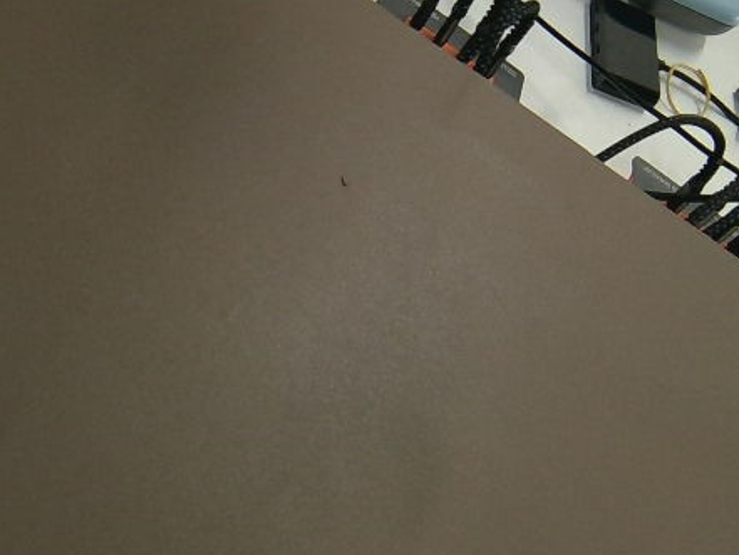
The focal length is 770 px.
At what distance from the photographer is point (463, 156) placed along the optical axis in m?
0.291

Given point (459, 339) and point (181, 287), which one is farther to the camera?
point (459, 339)

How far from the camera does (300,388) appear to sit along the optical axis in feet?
0.754

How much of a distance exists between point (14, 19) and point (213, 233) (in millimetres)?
88

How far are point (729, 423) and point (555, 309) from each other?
0.084 m

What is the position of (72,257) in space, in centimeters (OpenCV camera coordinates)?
(-8.3, -0.6, 21.4)

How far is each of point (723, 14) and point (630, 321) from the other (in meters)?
0.326

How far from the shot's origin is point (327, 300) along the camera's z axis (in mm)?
245

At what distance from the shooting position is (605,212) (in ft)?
1.027

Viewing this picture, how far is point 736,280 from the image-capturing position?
332 mm

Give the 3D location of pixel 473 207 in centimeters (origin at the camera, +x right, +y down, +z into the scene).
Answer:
(3.7, -2.5, 28.5)

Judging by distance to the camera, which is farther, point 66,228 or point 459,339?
point 459,339

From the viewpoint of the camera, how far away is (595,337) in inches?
11.29

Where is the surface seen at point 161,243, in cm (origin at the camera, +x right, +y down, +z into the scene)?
(-6.2, -1.0, 22.7)

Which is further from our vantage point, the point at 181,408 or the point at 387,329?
the point at 387,329

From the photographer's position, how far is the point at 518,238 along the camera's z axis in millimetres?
288

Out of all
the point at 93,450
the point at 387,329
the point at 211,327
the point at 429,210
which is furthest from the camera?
the point at 429,210

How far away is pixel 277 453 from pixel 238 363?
0.094 feet

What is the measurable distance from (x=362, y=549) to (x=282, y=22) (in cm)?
18.0

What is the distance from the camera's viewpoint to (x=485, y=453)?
0.817ft

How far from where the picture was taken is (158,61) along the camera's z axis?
250 millimetres

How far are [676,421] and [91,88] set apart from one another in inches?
9.16

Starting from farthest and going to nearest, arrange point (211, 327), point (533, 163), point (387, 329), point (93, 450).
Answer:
1. point (533, 163)
2. point (387, 329)
3. point (211, 327)
4. point (93, 450)
